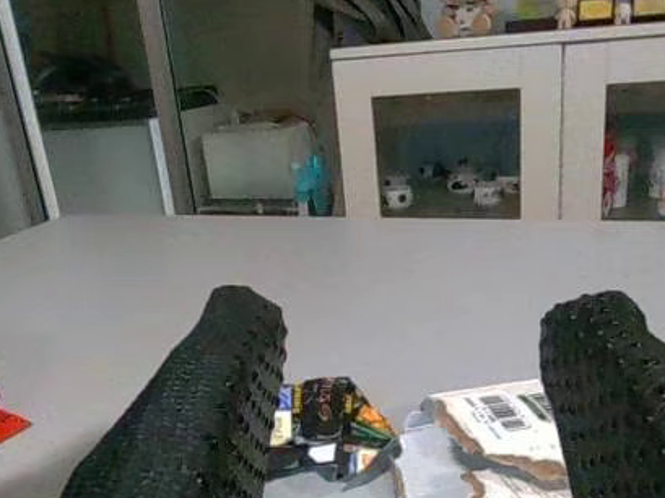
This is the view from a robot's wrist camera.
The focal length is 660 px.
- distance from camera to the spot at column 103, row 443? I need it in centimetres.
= 6.7
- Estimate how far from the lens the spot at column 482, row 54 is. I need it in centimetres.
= 95.9
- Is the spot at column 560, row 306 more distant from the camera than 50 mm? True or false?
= true
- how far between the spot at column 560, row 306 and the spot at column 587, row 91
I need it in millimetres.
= 927
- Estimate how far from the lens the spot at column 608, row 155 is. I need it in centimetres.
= 98.6
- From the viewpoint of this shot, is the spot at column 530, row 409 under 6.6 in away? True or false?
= false
